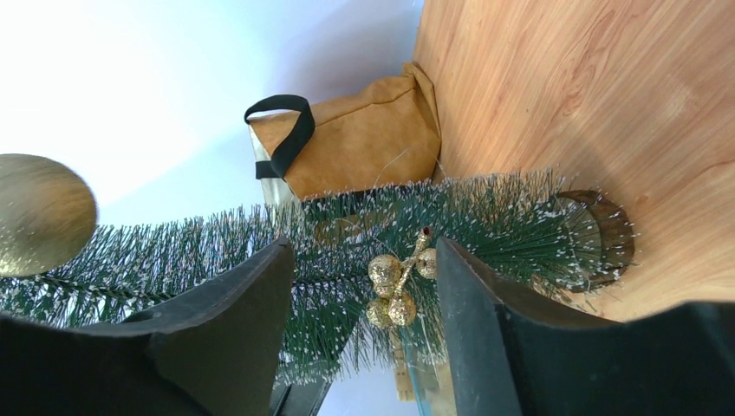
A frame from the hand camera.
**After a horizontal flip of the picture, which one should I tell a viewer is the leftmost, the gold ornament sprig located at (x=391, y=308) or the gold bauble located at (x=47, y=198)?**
the gold ornament sprig

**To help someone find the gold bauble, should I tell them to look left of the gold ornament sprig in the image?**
yes

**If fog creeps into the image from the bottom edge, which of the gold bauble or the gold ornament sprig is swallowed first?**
the gold ornament sprig

